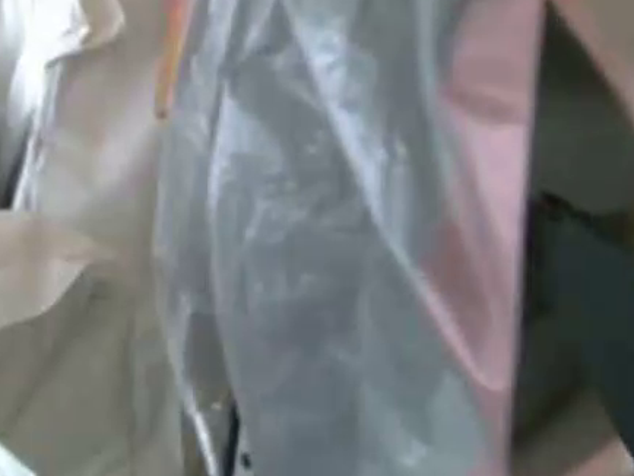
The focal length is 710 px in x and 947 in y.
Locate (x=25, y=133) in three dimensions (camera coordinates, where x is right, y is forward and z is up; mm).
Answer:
(-306, 705, 82)

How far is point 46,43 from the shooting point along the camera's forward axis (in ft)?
2.156

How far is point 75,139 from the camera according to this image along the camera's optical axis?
24.87 inches

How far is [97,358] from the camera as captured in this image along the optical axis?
20.40 inches

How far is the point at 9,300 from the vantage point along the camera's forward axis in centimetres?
45.2

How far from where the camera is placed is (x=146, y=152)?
65.0 centimetres

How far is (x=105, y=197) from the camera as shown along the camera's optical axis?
0.618m

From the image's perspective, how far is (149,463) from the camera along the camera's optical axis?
1.759 feet

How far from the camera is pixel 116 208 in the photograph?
2.028 ft

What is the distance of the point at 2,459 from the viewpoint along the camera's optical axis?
420mm

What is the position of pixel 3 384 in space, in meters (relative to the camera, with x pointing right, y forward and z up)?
(-0.212, 0.459, -0.076)
